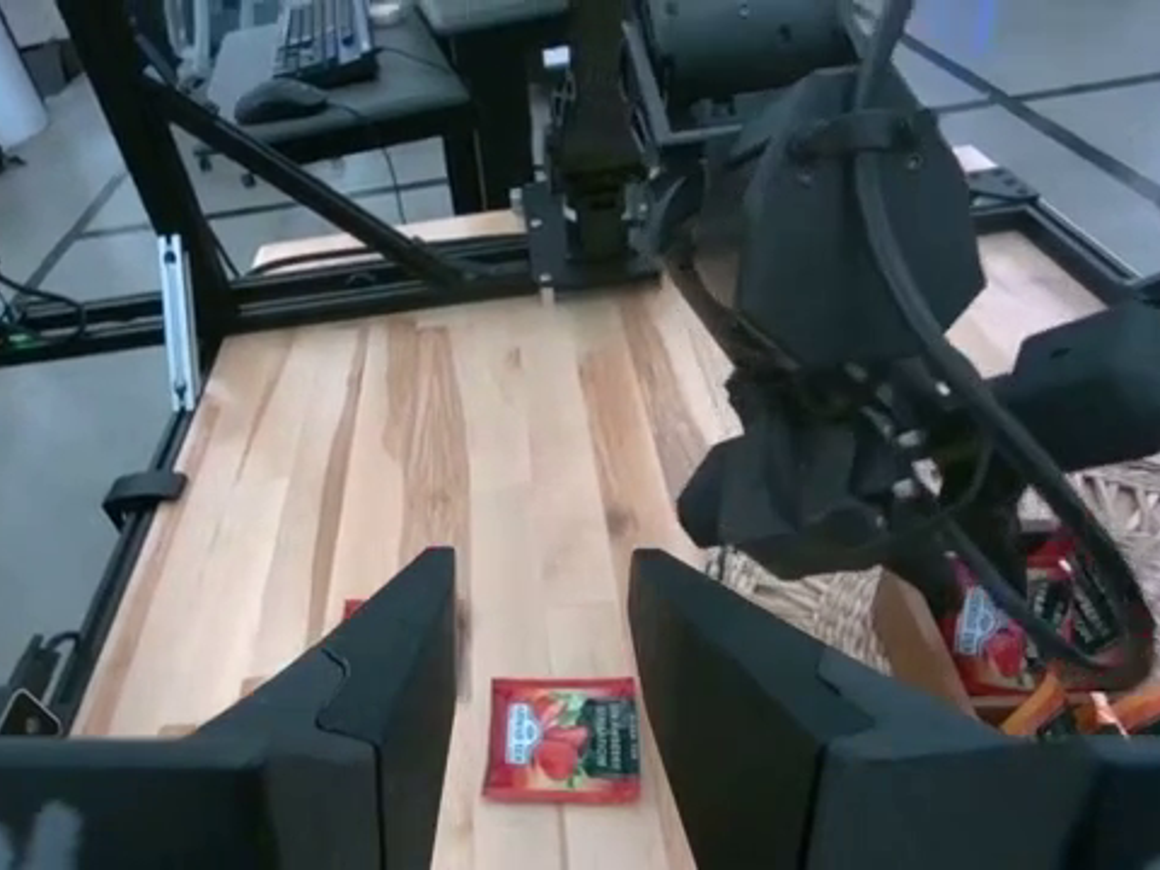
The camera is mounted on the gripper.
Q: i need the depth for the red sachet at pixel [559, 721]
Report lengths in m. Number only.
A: 0.399
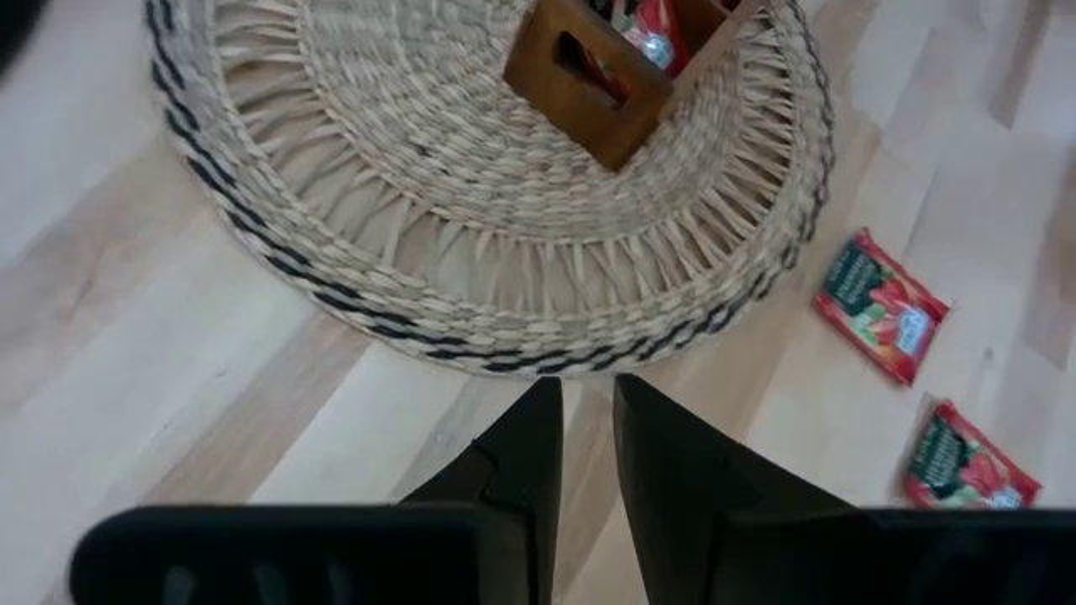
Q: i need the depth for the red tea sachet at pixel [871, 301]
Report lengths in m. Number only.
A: 0.311
